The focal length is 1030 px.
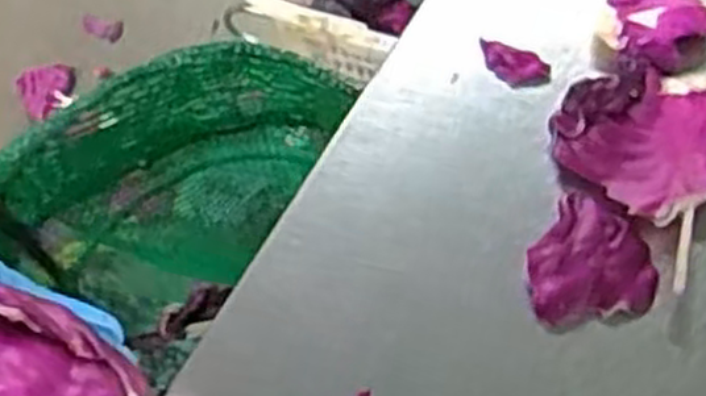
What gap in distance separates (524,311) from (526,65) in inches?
4.27

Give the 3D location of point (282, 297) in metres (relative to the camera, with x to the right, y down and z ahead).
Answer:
(-0.029, 0.041, 0.431)

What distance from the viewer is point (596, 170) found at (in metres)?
0.42

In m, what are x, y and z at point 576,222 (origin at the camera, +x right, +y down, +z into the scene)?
(0.090, 0.010, 0.411)

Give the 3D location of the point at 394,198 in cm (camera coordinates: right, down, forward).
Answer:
(1.8, 0.0, 43.7)

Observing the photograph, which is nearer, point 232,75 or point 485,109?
point 485,109

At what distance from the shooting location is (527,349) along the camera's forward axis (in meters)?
0.41

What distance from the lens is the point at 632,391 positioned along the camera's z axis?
39.6 centimetres

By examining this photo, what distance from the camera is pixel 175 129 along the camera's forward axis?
636mm

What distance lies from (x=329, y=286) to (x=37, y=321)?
5.10 inches

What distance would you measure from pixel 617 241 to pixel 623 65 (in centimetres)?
8.1

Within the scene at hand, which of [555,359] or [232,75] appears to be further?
[232,75]

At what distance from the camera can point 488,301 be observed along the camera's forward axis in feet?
1.37

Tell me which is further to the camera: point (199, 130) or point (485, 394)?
point (199, 130)

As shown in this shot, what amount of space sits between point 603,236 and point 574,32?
96 millimetres

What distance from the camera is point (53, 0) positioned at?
1425 millimetres

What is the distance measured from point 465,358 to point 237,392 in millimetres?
94

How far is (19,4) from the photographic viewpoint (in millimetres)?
1423

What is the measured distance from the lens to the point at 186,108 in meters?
0.63

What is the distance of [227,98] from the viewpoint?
0.63 m

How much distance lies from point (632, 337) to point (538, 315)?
0.04 m
